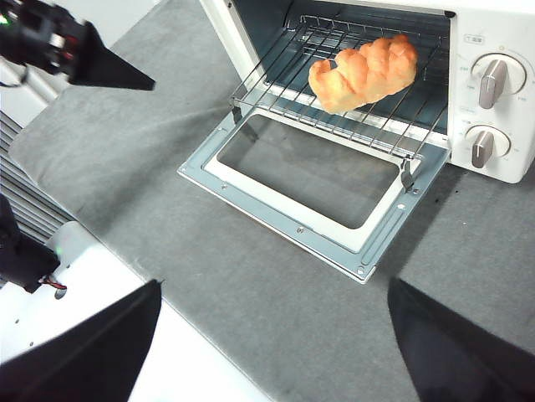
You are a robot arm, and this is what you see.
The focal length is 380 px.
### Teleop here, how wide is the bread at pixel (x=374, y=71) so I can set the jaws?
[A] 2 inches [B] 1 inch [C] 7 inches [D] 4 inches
A

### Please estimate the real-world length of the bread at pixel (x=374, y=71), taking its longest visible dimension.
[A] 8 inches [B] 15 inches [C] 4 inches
C

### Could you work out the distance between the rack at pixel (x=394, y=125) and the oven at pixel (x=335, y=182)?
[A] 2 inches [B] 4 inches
B

